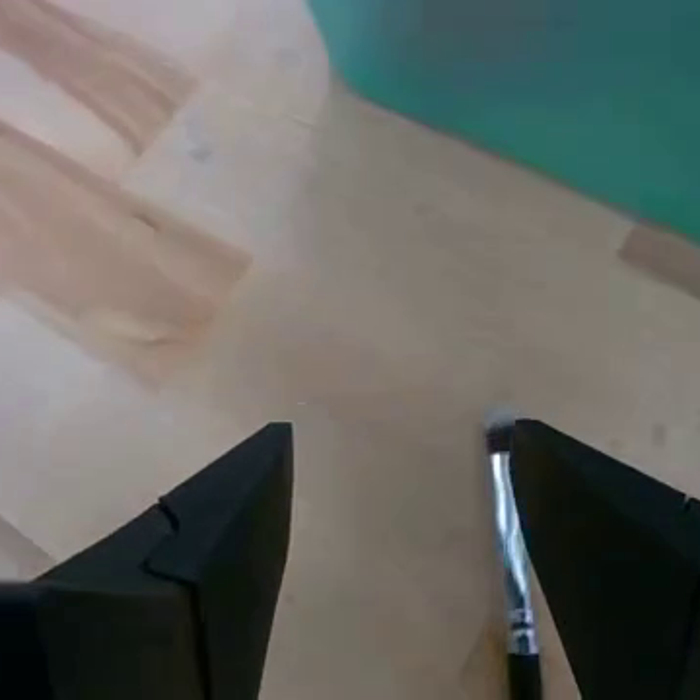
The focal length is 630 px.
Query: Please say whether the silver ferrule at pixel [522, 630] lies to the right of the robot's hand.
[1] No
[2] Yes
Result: [2] Yes
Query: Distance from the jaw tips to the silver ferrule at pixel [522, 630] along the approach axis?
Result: 0.009 m
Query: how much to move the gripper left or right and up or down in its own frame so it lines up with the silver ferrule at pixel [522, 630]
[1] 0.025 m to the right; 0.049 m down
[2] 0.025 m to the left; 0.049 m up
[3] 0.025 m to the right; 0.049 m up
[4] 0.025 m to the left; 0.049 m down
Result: [1] 0.025 m to the right; 0.049 m down
